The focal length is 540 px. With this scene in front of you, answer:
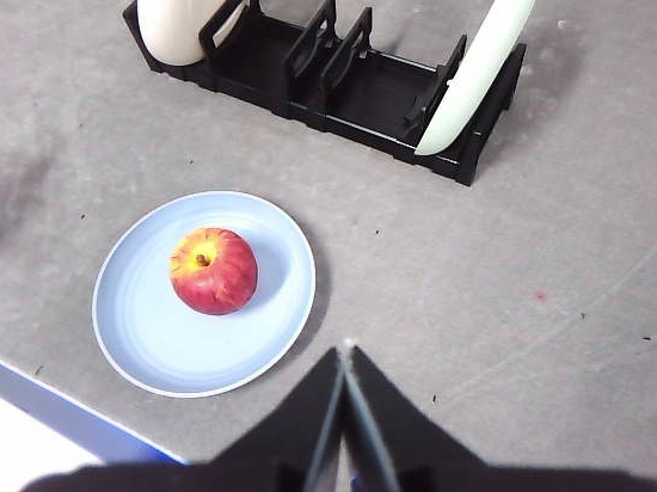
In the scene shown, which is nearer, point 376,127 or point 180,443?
point 180,443

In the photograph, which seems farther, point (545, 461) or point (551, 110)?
point (551, 110)

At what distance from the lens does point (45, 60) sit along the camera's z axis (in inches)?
26.41

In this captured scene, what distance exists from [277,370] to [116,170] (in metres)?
0.286

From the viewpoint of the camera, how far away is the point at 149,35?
517mm

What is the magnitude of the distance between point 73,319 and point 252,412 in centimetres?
19.4

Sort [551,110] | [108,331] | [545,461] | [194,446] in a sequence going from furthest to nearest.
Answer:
[551,110] > [108,331] > [194,446] > [545,461]

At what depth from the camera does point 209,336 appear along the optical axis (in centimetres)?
47.7

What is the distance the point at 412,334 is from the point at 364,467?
379 millimetres

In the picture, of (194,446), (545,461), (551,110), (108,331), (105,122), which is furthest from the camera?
(105,122)

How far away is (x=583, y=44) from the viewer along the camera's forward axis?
0.595 metres

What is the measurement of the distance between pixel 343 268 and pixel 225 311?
0.117 metres

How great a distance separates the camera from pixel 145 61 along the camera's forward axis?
65.3 centimetres

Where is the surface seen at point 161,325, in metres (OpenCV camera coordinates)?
(-0.149, 0.071, 0.487)

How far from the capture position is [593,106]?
55.5 centimetres

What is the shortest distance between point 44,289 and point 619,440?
52.0cm

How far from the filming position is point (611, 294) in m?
0.463

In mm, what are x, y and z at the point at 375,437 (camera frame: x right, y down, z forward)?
(8, 31, 86)

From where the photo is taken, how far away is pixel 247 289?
45.9 centimetres

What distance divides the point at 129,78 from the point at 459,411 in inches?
20.35

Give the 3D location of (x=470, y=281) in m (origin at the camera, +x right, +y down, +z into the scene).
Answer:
(0.128, 0.032, 0.483)

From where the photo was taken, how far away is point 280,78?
0.609 meters

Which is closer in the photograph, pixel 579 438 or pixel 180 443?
pixel 579 438
